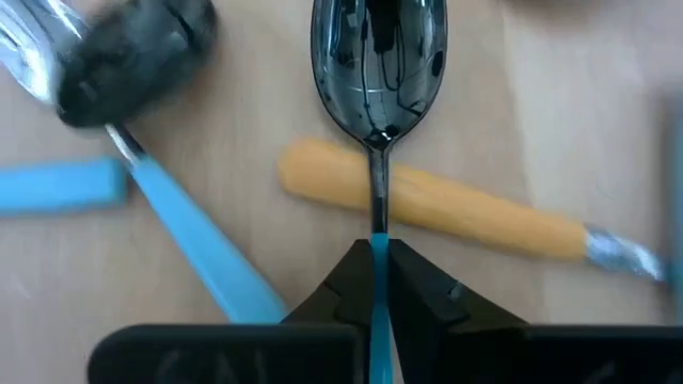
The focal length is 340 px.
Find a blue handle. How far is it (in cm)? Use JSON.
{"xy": [245, 297], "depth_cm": 9.8}
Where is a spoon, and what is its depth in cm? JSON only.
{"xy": [378, 37], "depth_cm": 10.2}
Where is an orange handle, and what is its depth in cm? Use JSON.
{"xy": [434, 203], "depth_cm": 10.5}
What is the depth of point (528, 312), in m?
0.108
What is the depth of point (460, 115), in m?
0.116
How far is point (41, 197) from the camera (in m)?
0.102
